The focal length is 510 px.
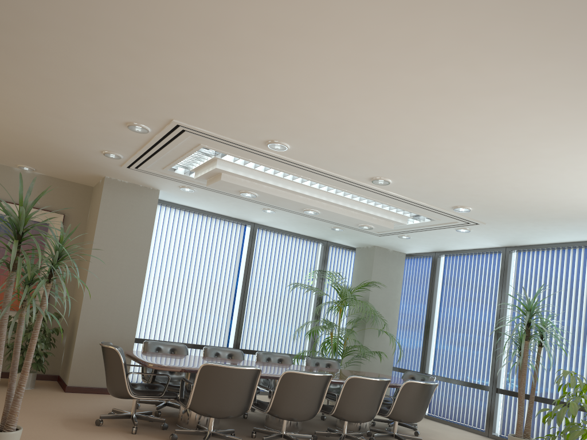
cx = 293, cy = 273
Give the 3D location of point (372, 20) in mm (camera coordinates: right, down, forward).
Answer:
(437, -1406, 2803)

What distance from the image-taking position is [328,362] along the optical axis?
8.18 meters

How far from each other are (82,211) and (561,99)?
22.3ft

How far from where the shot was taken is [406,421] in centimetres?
623

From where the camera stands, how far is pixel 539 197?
547 centimetres

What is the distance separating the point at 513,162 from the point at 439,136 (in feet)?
2.87

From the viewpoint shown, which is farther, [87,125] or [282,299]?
[282,299]

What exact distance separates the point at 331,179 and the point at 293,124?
4.86 feet

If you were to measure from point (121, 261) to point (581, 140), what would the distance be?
5.83m

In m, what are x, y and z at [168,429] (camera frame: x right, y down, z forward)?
(-1.37, 1.71, 5.53)

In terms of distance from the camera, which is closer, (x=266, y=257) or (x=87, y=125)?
(x=87, y=125)

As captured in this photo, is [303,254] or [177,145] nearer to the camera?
[177,145]

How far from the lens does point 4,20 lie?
3344 millimetres

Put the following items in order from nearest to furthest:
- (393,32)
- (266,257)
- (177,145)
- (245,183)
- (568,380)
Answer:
1. (393,32)
2. (177,145)
3. (245,183)
4. (568,380)
5. (266,257)

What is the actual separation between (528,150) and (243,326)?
19.7 ft

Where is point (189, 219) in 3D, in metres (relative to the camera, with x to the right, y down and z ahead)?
(-1.77, -0.93, 8.58)

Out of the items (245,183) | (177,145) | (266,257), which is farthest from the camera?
(266,257)

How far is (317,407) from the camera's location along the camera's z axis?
216 inches

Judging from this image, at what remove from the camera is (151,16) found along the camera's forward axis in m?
3.06

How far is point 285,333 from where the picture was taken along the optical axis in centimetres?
953

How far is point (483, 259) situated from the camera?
8736 millimetres

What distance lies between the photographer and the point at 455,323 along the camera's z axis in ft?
29.4

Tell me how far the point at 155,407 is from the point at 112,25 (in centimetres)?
488
